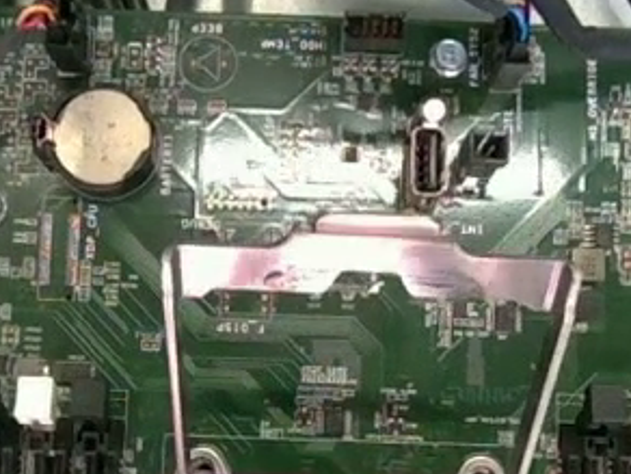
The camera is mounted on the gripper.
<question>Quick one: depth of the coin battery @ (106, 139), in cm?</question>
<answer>17.2 centimetres</answer>
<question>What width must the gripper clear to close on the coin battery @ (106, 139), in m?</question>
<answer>0.022 metres</answer>
